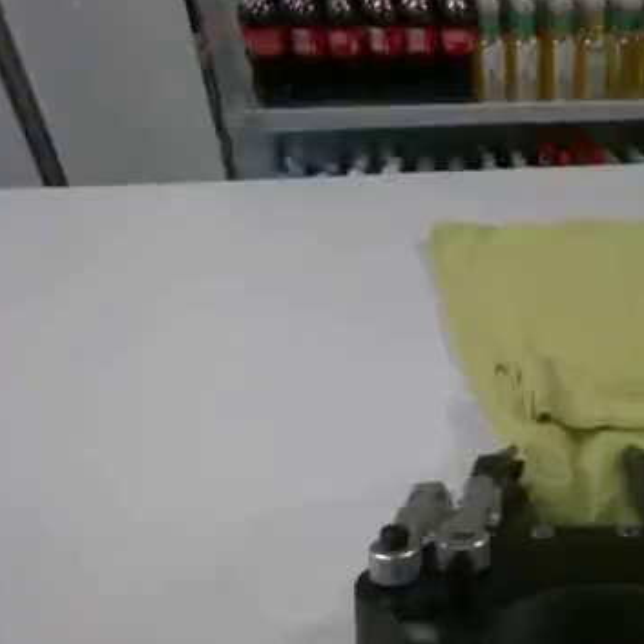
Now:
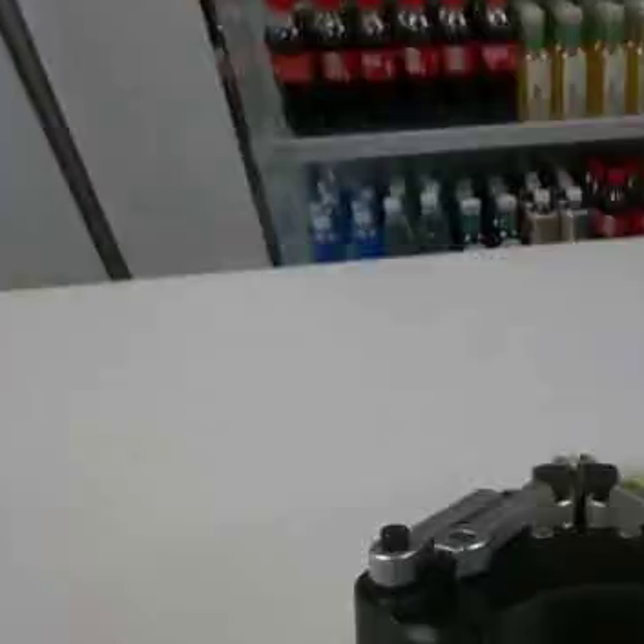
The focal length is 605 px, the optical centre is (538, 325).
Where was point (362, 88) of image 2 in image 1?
[328, 63]
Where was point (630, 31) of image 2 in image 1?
[578, 23]
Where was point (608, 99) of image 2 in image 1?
[558, 84]
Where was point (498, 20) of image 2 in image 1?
[457, 7]
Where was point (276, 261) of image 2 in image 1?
hidden
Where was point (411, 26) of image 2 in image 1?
[376, 8]
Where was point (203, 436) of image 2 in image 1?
[187, 275]
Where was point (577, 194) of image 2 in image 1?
hidden
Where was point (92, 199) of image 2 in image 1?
[57, 171]
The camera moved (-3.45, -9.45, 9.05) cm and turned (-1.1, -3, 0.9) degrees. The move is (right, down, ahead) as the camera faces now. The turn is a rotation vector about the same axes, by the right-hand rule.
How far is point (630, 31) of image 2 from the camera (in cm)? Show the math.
In image 1: (578, 23)
Lens distortion: small
Without the rotation = (578, 23) rotated by (1.1, 3, -0.9) degrees = (606, 6)
Disparity in y = 6 - 31 = -25 px
Pixels from centre = 6 - 325 = -319 px
Depth = (focal length * move down - pixels from centre * move ahead) / disparity = (605 * (-9.45) - (-319) * 9.05) / (-25) = (-5717.25 - (-2886.95)) / (-25) = -2830.3 / (-25) = 113.2 cm
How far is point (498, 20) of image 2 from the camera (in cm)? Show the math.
In image 1: (457, 7)
Lens distortion: small
Without the rotation = (457, 7) rotated by (1.1, 3, -0.9) degrees = (483, -5)
Disparity in y = -5 - 20 = -25 px
Pixels from centre = -5 - 325 = -330 px
Depth = (focal length * move down - pixels from centre * move ahead) / disparity = (605 * (-9.45) - (-330) * 9.05) / (-25) = (-5717.25 - (-2986.5)) / (-25) = -2730.75 / (-25) = 109.2 cm
